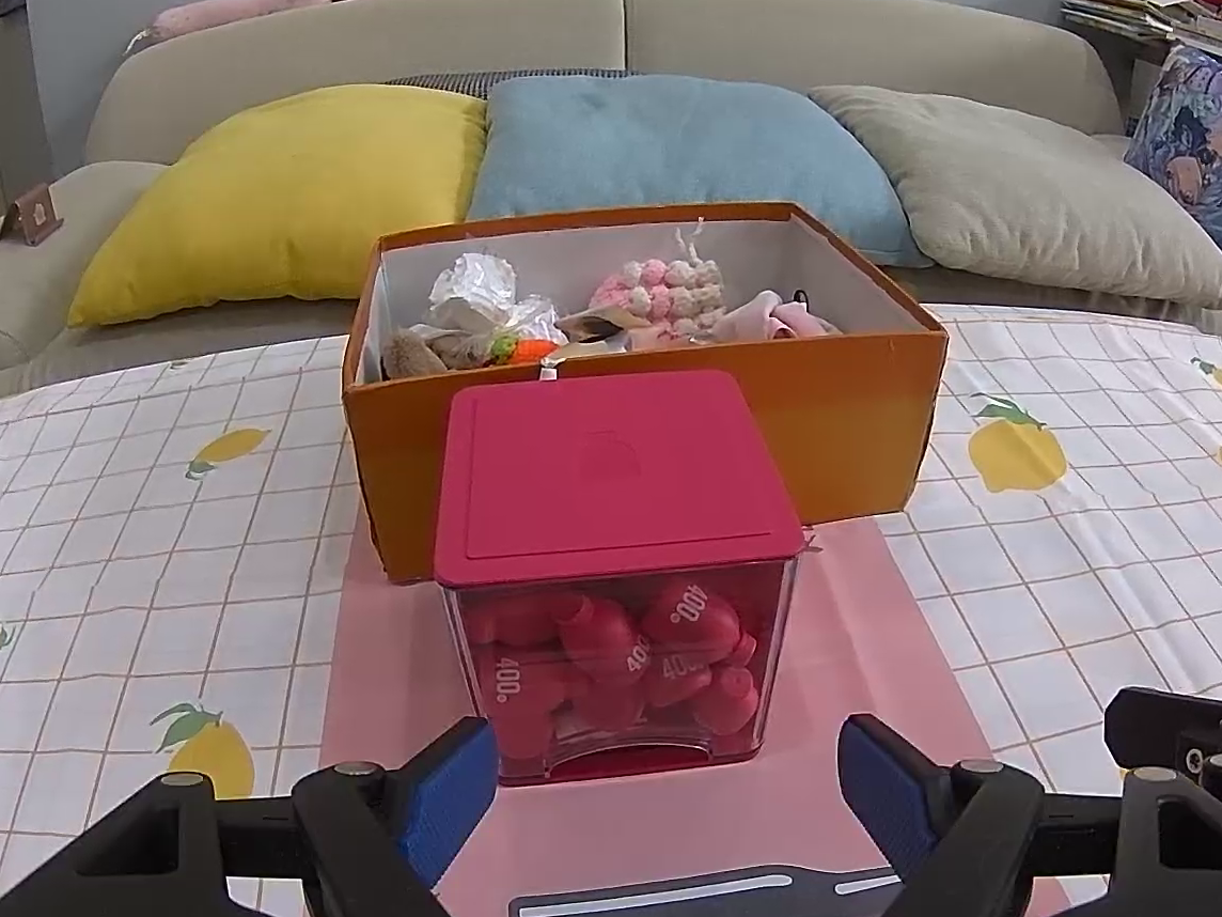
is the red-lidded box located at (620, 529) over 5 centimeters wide Yes
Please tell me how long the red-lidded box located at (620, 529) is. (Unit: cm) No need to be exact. Roughly 16 centimeters.
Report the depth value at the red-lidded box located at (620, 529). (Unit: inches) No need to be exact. Looks like 10 inches.
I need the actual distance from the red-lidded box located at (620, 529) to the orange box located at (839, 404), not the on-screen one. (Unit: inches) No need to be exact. They're about 7 inches apart.
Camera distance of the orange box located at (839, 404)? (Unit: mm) Roughly 383 millimeters.
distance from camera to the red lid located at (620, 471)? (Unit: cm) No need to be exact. It's roughly 28 centimeters from the lens.
